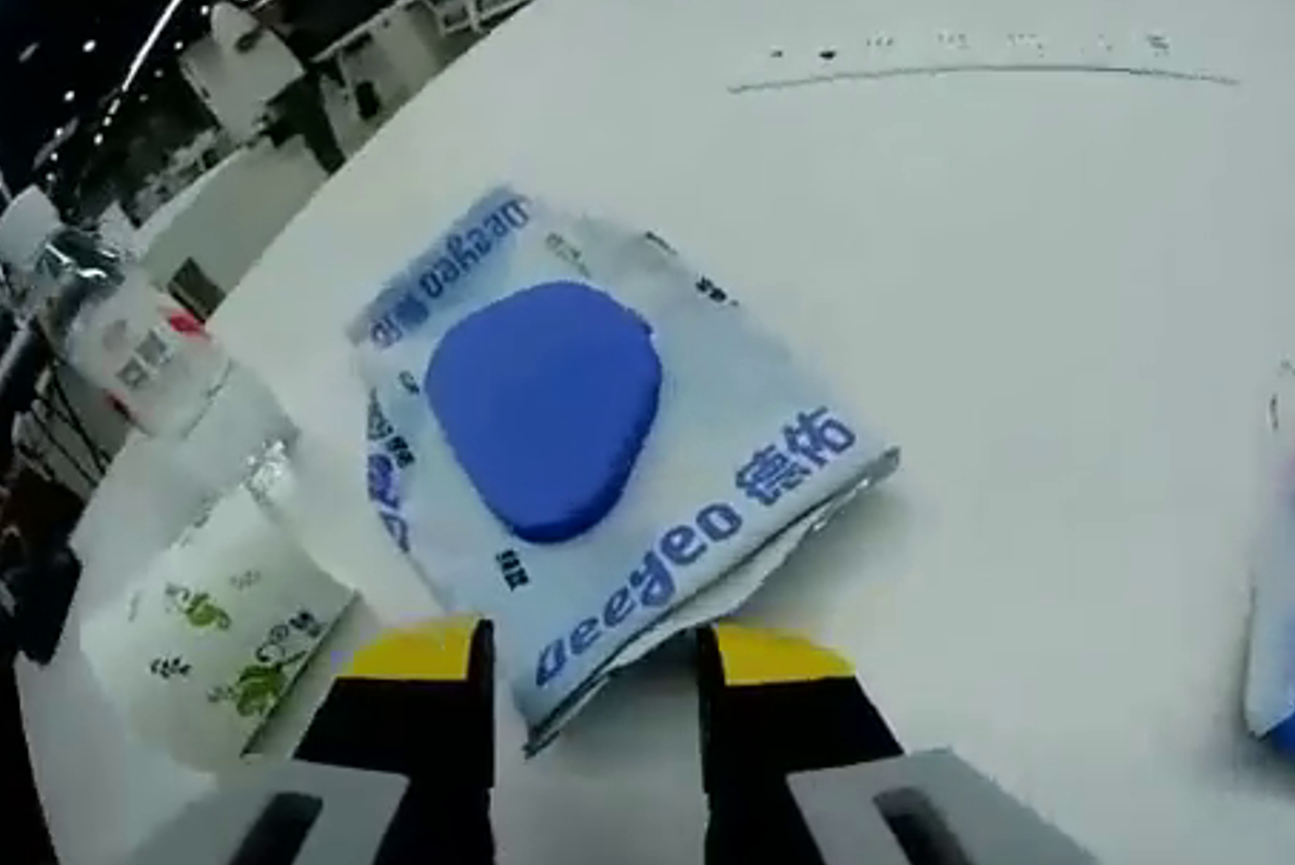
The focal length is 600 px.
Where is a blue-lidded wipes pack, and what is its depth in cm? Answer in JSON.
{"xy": [591, 435], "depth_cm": 17.1}
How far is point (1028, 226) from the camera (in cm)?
15.7
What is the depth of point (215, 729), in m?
0.13
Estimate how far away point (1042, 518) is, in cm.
10.6
